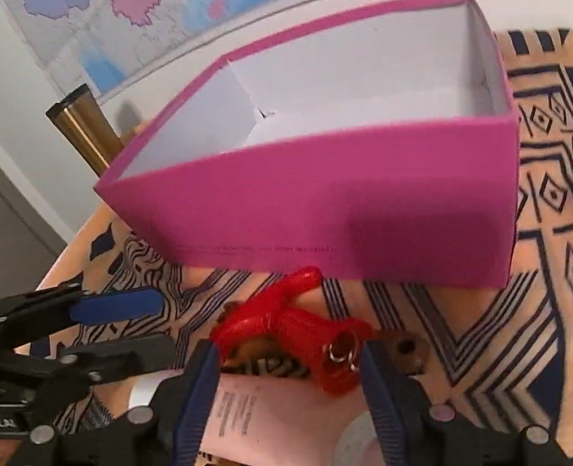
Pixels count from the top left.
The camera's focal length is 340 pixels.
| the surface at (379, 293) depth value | 19.5 cm |
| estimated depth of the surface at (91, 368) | 11.8 cm |
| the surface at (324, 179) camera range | 15.0 cm |
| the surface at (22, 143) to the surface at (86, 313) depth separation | 73.4 cm |
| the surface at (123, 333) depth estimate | 27.2 cm |
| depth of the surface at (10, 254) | 107.5 cm |
